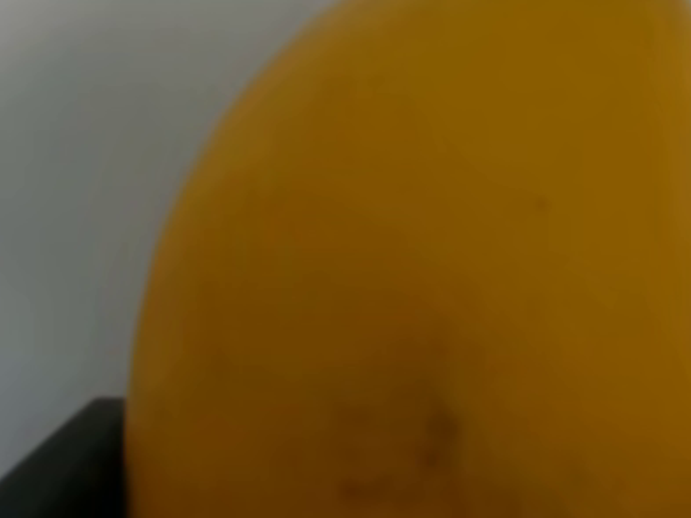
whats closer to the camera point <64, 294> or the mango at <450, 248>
The mango at <450, 248>, I think.
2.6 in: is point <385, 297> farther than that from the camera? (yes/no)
yes
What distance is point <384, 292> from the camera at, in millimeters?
87 mm from the camera.
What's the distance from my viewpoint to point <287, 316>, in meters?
Roughly 0.089 m from the viewpoint.
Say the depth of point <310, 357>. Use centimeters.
Looks like 8.7 cm.
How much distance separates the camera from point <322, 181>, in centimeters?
Estimated at 9.1 cm.
